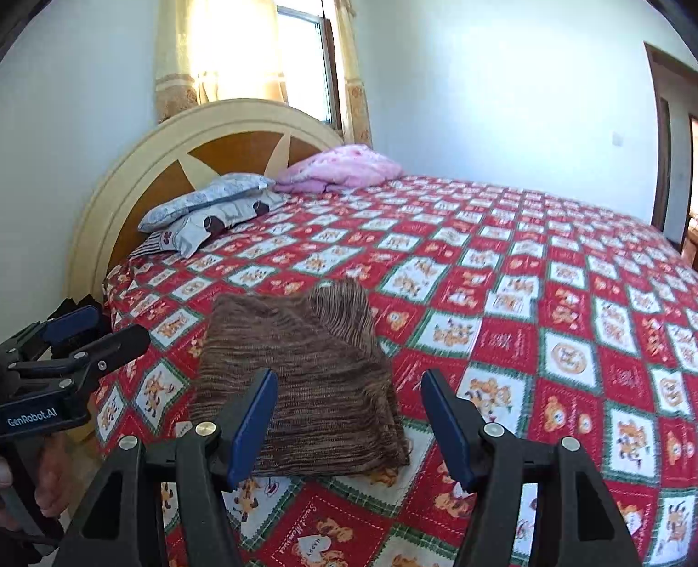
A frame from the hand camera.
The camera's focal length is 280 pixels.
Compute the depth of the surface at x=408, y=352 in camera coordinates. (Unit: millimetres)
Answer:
The surface at x=408, y=352 sits about 324 mm away.
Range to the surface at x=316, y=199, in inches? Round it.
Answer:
It's roughly 43 in from the lens.
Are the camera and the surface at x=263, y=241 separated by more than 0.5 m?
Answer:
yes
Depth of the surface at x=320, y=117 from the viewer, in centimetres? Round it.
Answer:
173 cm from the camera.
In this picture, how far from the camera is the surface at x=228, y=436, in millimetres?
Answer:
That's 73 mm.
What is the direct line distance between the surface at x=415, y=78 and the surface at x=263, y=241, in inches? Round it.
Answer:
Approximately 83 in.
